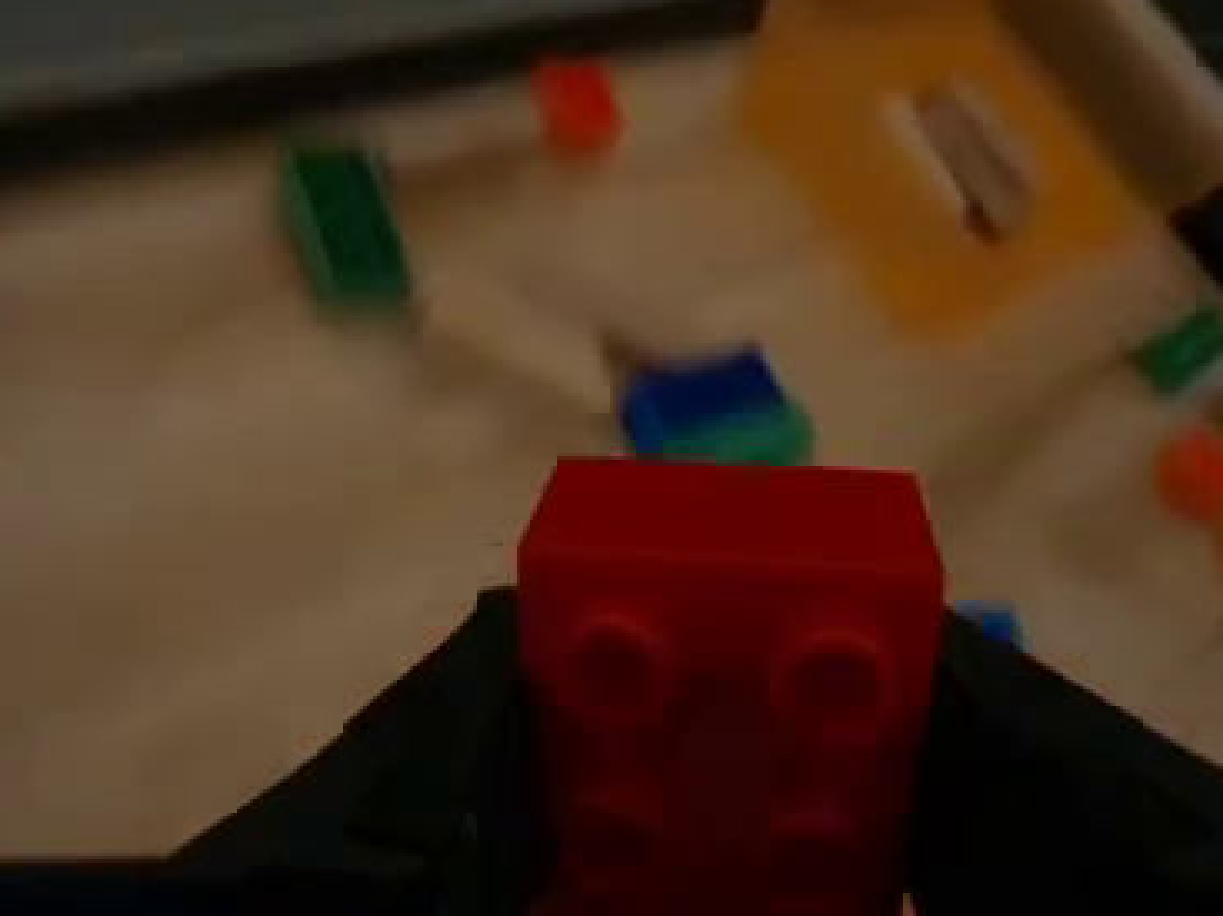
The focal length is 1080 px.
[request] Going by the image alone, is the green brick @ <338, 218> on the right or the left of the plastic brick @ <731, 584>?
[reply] Left.
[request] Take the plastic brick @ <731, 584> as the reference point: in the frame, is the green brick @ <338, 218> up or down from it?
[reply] Up.
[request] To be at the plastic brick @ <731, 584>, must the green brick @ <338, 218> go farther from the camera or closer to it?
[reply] Closer.
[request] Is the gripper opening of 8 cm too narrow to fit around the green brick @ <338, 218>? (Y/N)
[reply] N.
